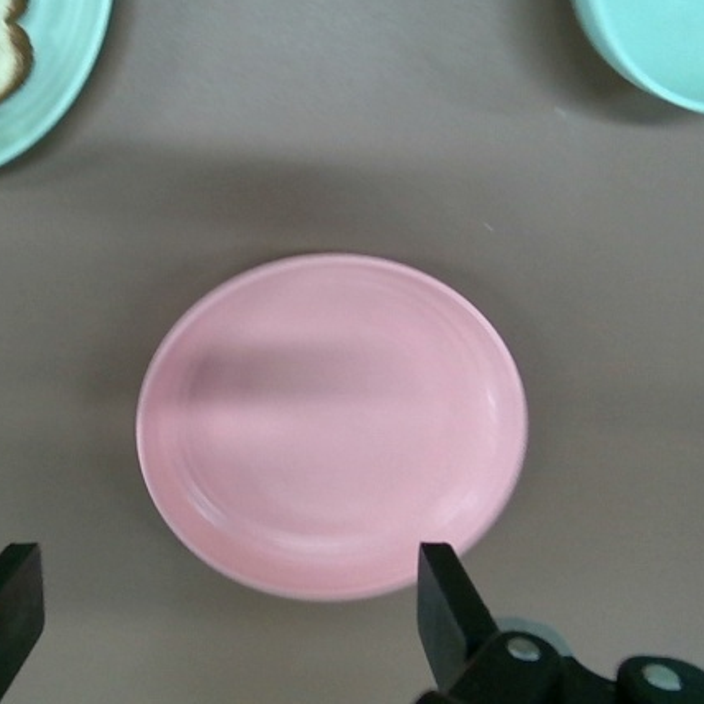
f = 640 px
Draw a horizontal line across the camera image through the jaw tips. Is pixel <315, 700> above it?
No.
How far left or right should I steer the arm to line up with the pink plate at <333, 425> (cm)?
Something like 4.3 centimetres right.
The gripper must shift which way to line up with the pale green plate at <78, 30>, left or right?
Pretty sure it's left.
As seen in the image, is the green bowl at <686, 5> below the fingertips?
No.
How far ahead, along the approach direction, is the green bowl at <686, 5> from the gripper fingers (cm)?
About 12.6 centimetres.
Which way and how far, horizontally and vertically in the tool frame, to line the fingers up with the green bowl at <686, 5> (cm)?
Move the gripper 18.9 centimetres right and 18.6 centimetres up.
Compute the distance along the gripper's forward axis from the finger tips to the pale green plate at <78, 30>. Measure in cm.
Close to 12.3 centimetres.
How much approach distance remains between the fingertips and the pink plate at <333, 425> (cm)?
Roughly 18.0 centimetres.
